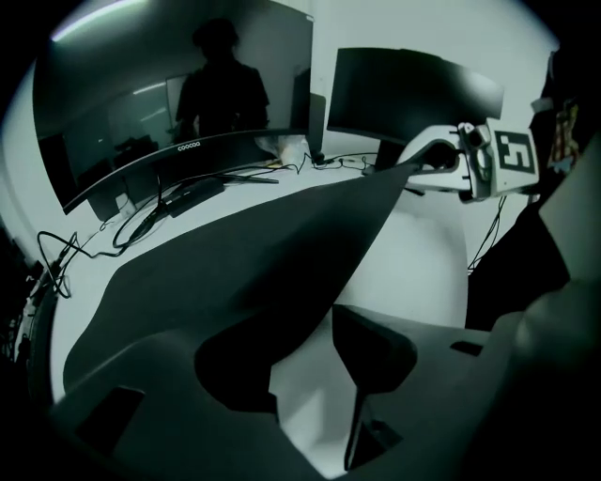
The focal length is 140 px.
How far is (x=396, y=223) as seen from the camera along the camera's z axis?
0.224m

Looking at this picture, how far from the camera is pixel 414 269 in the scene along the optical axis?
0.499 feet

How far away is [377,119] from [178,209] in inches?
22.65

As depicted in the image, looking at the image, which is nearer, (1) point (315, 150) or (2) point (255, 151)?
(2) point (255, 151)

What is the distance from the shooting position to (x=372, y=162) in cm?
53.3

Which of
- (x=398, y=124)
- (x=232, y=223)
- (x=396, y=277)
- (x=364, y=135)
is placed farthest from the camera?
(x=364, y=135)

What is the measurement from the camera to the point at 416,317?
0.357 feet

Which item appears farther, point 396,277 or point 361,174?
point 361,174

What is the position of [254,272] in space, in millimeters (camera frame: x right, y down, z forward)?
(-45, 30, 122)

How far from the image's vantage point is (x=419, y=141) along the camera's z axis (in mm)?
136

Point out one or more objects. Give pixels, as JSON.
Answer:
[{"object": "curved monitor", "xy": [141, 141]}]

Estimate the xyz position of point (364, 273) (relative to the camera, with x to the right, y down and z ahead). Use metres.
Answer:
(0.067, 0.038, 0.147)

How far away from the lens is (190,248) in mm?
144

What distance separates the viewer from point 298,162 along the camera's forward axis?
15.24 inches

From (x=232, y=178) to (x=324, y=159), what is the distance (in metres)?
0.381

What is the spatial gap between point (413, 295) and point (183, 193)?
15.48 inches

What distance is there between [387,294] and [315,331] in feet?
0.265

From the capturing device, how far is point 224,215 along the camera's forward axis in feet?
0.723
